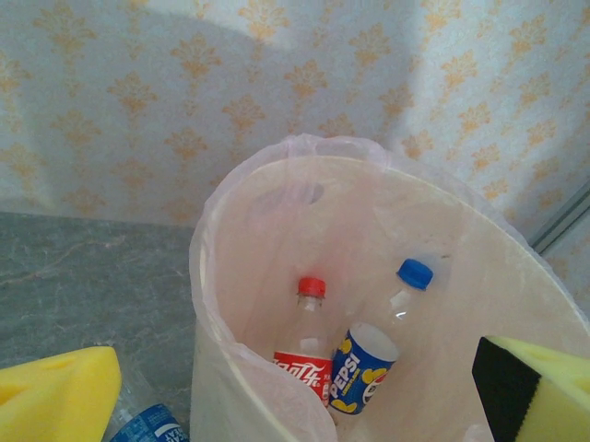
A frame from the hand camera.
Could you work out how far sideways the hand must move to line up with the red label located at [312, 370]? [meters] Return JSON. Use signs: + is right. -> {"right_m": 0.017}
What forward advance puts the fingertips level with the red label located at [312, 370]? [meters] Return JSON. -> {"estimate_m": 0.184}
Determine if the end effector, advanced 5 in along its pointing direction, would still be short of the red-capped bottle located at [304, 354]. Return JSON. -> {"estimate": true}
